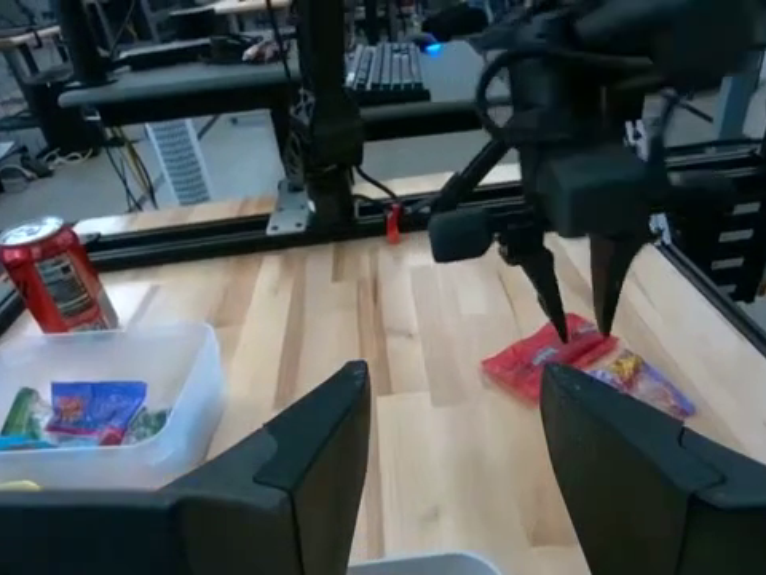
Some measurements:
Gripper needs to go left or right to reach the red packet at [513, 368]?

Right

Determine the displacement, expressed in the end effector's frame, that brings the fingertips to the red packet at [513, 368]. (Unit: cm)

7.5cm right, then 15.2cm down, then 29.1cm forward

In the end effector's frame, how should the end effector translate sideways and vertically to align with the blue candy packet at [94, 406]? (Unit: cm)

26.0cm left, then 16.8cm down

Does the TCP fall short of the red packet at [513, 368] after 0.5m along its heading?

No

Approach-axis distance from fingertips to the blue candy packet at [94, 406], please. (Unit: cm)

25.4cm

